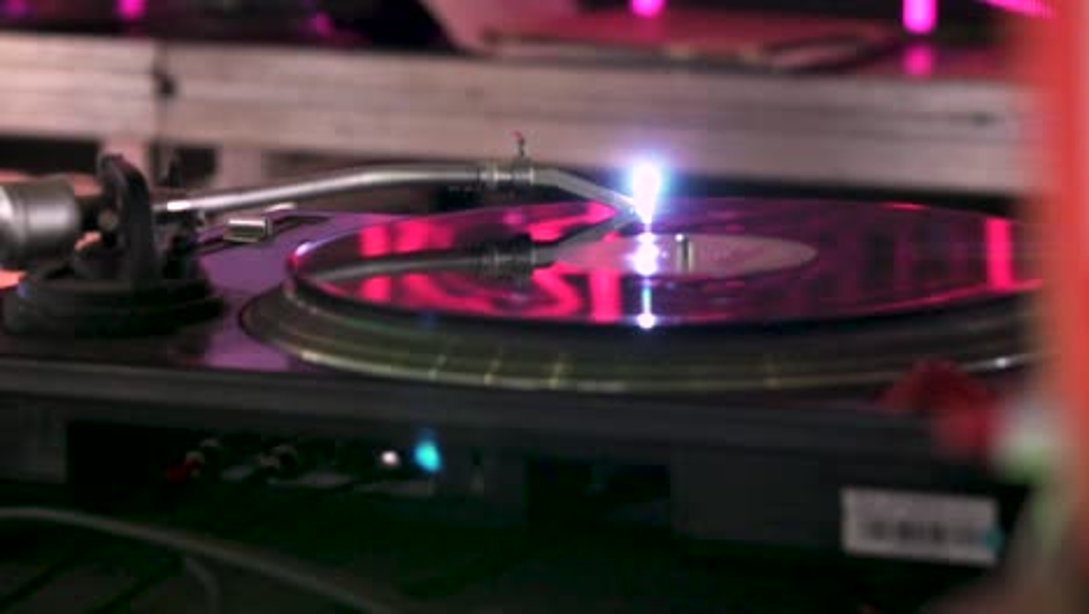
Operator: Which object is physically larger, the white label sticker located at x=920, y=526 or the metal platter located at x=662, y=296?
Robot: The metal platter.
Operator: Tell me the distance between the white label sticker located at x=920, y=526 and the metal platter located at x=662, y=296. I need it in m. No need to be exact.
Robot: 0.19 meters.
Operator: Estimate depth: the white label sticker located at x=920, y=526. I need it in m. No need to be exact.
Robot: 1.02 meters.
